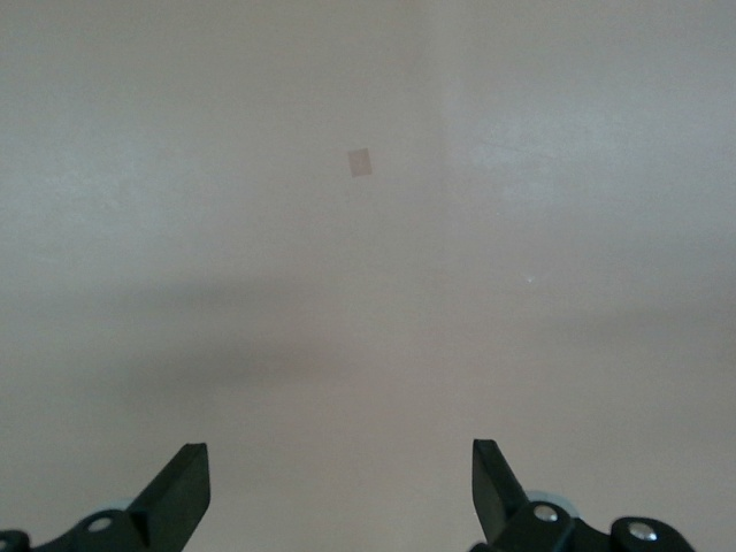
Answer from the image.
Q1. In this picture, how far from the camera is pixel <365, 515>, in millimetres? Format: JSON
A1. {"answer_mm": 591}

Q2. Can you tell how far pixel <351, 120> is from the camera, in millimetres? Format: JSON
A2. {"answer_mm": 505}

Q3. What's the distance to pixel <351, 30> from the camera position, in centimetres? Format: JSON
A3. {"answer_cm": 48.8}

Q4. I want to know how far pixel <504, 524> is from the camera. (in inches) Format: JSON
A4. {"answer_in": 4.4}

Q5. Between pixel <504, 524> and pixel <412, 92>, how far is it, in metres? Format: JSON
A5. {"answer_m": 0.474}

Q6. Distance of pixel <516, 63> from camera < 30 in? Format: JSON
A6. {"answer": true}

